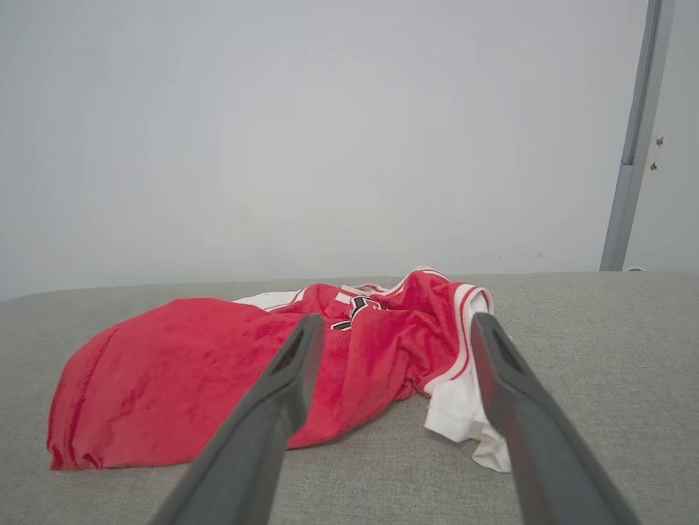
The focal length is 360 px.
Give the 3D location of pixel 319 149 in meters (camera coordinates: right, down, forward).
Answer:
(-0.047, -0.176, 0.568)

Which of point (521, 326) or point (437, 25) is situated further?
point (437, 25)

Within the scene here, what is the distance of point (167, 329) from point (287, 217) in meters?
0.365

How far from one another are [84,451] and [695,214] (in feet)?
2.683

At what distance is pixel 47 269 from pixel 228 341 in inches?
26.94

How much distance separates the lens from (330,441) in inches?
9.47

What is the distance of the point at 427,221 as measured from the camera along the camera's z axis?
594 mm

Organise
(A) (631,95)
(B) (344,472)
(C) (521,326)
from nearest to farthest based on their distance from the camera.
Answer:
1. (B) (344,472)
2. (C) (521,326)
3. (A) (631,95)

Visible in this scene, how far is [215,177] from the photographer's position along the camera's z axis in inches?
24.09

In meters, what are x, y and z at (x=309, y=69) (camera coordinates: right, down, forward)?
(-0.057, -0.277, 0.521)

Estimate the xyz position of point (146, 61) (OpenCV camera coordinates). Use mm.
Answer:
(-297, -294, 547)

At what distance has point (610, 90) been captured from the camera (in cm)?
47.0

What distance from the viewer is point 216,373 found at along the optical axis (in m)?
0.267

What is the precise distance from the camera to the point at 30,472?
0.855 ft

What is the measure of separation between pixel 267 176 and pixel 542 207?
1.480 feet

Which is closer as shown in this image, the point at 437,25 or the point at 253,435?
the point at 253,435

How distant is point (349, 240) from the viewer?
629 mm

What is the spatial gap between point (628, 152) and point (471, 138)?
0.246 m

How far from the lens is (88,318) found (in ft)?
1.542

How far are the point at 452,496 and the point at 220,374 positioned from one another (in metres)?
0.173

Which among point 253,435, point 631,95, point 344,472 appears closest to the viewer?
point 253,435

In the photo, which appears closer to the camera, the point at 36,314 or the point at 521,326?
the point at 521,326

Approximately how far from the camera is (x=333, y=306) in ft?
1.132
